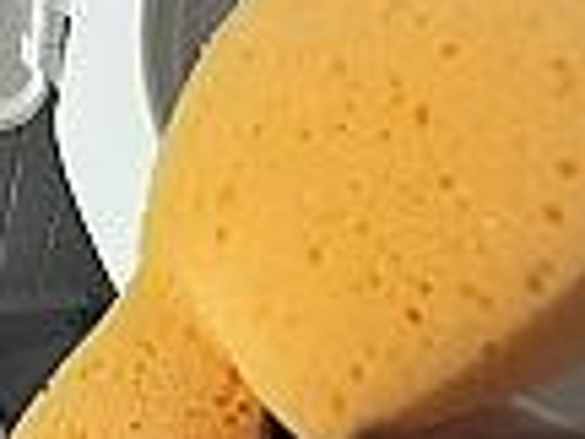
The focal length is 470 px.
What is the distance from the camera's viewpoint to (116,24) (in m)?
0.25

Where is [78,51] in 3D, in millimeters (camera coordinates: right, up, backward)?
(-131, 103, -272)

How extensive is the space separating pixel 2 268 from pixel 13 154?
24.2 cm

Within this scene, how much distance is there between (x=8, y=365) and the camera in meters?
0.88

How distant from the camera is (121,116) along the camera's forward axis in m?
0.26

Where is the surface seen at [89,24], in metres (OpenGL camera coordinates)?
(-0.119, 0.115, -0.263)

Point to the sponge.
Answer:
(392,224)

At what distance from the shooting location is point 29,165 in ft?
2.23

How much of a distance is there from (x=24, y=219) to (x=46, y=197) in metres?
0.05

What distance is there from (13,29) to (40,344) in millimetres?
834

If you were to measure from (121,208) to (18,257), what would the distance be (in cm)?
65.3

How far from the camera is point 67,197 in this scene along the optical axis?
2.532 ft

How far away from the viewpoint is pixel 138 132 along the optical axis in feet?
0.83

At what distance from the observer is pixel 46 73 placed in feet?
0.96

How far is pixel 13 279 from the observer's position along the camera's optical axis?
0.81 metres
